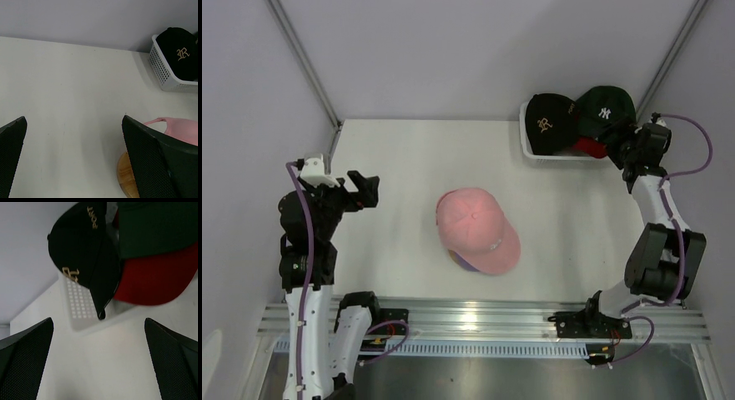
The wooden stand near (124, 173) within 600 mm of the fingers' ends? Yes or no?
Yes
Sideways move to line up with the pink cap near (185, 129), please. Answer in millimeters. Number only. Count right as positive.
+201
fingertips to the pink cap near (185, 129), forward component along the gripper's pointing direction only? Answer in millimeters. Number only.
60
